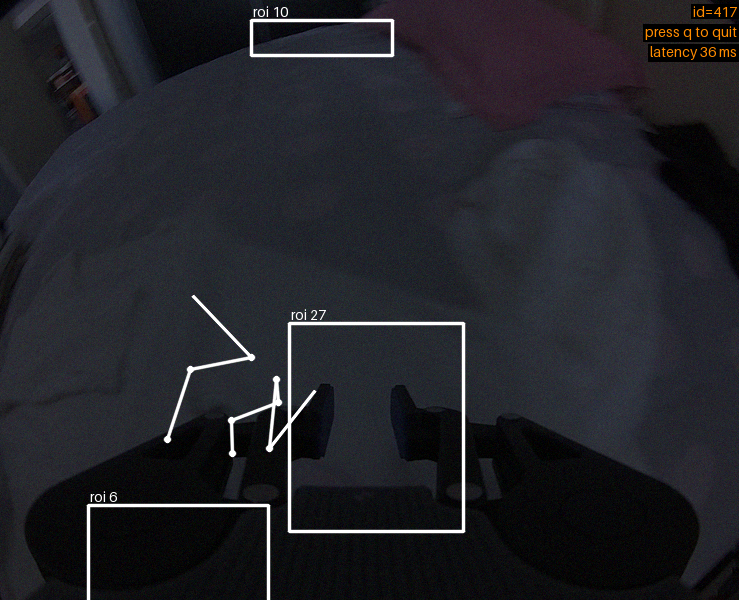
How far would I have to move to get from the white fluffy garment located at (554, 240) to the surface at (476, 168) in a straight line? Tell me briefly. It's about 20 centimetres.
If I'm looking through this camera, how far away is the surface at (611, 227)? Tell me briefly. Maybe 27 centimetres.
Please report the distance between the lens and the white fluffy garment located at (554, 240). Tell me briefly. 28 centimetres, roughly.
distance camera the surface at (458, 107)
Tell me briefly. It's roughly 52 centimetres from the lens.
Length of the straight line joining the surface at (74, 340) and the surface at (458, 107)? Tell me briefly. It's about 72 centimetres.
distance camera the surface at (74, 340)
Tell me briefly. That's 35 centimetres.
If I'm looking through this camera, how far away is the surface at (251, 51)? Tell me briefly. Close to 101 centimetres.
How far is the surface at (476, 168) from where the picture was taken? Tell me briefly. Roughly 43 centimetres from the viewpoint.
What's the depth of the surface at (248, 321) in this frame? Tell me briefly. The depth is 34 centimetres.
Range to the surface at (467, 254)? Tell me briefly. Maybe 34 centimetres.
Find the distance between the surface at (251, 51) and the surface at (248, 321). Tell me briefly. It's about 125 centimetres.
